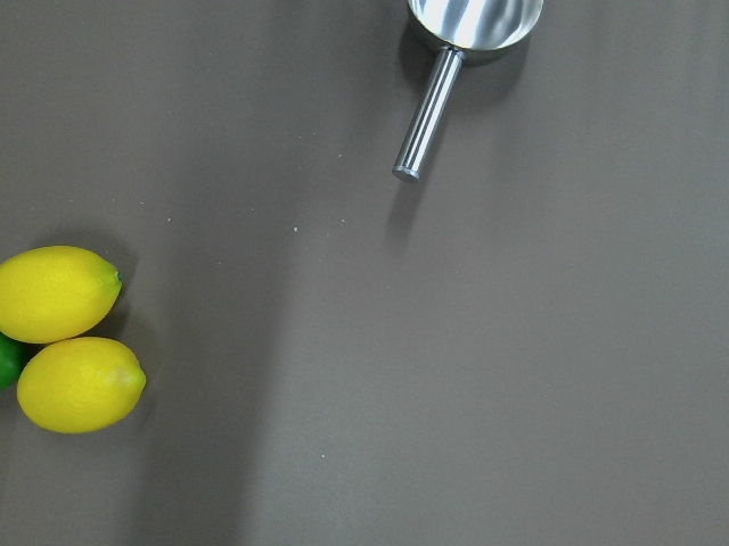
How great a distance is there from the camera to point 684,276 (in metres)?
0.401

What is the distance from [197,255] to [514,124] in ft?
0.861

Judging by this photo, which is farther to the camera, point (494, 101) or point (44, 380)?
point (494, 101)

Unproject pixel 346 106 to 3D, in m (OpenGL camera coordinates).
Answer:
(-0.015, 0.127, -0.404)

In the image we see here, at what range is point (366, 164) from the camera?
40.4 cm

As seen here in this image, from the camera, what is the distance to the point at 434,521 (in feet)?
1.326

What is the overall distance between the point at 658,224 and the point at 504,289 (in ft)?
0.419

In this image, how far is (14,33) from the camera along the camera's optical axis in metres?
0.406

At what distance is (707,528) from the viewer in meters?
0.401

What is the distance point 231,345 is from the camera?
40.5 centimetres

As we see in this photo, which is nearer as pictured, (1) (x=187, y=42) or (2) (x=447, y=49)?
(2) (x=447, y=49)

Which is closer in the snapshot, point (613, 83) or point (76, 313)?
point (76, 313)

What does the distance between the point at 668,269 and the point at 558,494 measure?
19.2cm

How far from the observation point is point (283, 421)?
0.406m

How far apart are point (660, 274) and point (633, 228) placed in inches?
1.61

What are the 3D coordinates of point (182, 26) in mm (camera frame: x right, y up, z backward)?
(-141, 189, -405)

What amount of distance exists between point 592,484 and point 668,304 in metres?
0.149

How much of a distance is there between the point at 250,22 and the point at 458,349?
0.298 m

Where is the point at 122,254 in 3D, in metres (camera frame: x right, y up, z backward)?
(-0.187, 0.013, -0.406)

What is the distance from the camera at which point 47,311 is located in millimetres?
350

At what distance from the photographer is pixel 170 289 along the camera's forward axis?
15.96 inches
